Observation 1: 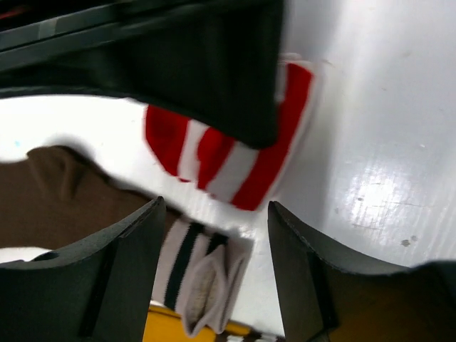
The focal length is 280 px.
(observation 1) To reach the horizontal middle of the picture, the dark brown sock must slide right.
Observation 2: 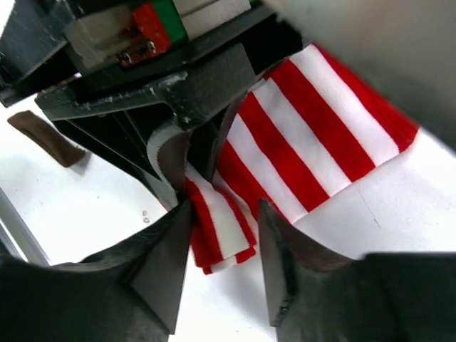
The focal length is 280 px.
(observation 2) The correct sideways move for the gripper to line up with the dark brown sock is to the left.
